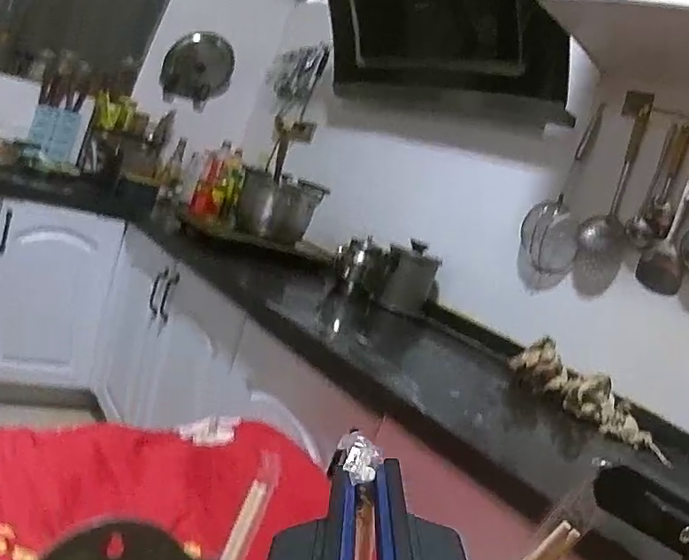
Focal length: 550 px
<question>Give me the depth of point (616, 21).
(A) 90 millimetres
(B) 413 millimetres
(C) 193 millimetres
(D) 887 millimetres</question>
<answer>D</answer>
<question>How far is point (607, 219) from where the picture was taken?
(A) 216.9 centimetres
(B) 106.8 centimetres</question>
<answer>B</answer>
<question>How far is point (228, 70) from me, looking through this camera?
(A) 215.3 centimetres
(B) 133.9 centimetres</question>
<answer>A</answer>
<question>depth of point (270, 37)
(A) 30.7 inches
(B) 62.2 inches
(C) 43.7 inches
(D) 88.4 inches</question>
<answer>D</answer>
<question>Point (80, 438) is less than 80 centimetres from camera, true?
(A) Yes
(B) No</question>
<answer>A</answer>
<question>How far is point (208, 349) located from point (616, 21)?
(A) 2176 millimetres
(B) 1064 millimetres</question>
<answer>B</answer>
